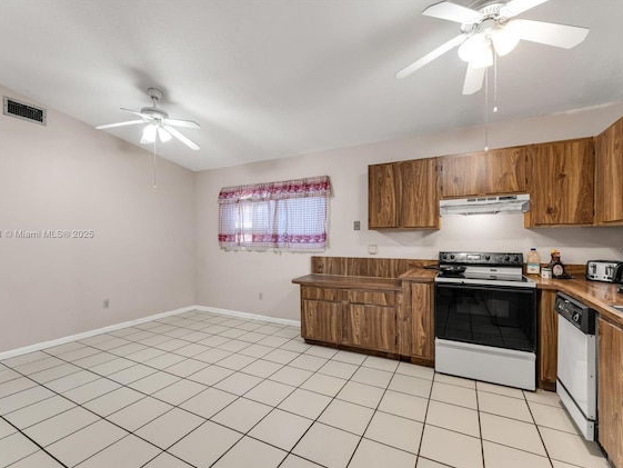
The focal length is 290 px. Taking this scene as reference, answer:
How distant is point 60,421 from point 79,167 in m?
3.15

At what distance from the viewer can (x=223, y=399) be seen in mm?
2392

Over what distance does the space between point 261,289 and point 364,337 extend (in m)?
2.05

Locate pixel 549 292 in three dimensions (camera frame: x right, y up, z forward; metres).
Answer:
(2.01, -0.50, 2.46)

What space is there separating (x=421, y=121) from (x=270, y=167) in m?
2.34

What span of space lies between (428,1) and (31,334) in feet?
16.8

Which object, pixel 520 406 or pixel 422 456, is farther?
pixel 520 406

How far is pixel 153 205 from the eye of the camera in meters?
4.73

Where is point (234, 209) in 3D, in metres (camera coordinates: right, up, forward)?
(-1.33, 0.42, 4.92)

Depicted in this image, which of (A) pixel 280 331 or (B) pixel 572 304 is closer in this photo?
(B) pixel 572 304

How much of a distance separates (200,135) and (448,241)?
140 inches

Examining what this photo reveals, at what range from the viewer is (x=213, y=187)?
5204 millimetres

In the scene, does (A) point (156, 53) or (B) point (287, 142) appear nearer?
(A) point (156, 53)

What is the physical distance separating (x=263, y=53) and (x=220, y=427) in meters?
2.92

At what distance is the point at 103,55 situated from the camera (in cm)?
255

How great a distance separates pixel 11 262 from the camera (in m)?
3.24

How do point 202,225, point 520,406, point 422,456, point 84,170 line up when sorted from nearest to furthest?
point 422,456, point 520,406, point 84,170, point 202,225

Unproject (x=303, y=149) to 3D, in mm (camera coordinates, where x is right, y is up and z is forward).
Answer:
(-118, 1232, 4169)

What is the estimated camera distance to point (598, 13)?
1.86m

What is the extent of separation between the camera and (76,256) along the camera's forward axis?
3778 mm

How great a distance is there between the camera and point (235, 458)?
175 cm

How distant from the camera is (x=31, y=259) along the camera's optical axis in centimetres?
340

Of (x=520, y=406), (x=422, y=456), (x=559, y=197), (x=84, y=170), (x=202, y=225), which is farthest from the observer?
(x=202, y=225)
